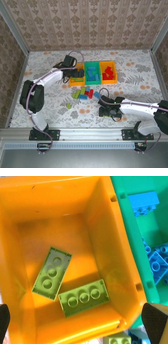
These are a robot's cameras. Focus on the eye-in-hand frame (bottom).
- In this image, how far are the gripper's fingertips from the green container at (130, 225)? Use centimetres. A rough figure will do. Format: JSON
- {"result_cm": 9}
